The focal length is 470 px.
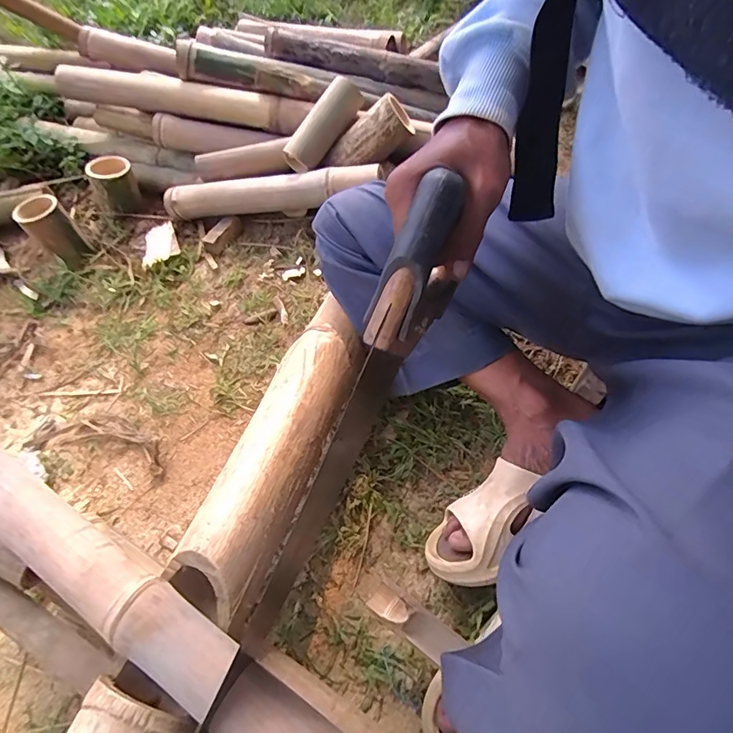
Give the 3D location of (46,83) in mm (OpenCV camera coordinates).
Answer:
(-732, -646, 1081)

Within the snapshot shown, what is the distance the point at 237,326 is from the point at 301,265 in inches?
6.42

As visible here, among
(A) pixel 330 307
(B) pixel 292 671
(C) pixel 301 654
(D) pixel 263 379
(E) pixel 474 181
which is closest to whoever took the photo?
(E) pixel 474 181

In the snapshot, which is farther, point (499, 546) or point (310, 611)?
point (310, 611)

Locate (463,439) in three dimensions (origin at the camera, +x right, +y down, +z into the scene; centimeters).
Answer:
(13.5, 10.1, 65.8)

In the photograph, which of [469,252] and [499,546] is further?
[499,546]

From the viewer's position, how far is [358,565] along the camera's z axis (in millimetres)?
574

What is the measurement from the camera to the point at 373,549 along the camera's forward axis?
22.99 inches

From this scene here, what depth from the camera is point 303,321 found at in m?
0.801

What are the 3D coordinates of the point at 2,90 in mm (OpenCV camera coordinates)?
(-783, -594, 1016)

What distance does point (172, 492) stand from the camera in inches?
25.26

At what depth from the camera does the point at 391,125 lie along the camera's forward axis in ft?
2.678

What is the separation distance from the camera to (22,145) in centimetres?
102.7

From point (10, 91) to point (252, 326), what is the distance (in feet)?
2.692

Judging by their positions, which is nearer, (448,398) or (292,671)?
(292,671)

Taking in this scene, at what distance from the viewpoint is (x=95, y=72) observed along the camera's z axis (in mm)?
933

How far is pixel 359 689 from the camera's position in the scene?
1.653 feet

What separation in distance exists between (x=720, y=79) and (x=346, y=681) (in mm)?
577

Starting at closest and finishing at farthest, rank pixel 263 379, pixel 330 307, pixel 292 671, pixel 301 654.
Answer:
pixel 292 671
pixel 301 654
pixel 330 307
pixel 263 379

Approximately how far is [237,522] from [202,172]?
735 mm

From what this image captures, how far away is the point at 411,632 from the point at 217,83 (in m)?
0.979

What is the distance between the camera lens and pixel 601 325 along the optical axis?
40.6 cm

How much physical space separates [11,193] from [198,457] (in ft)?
2.527
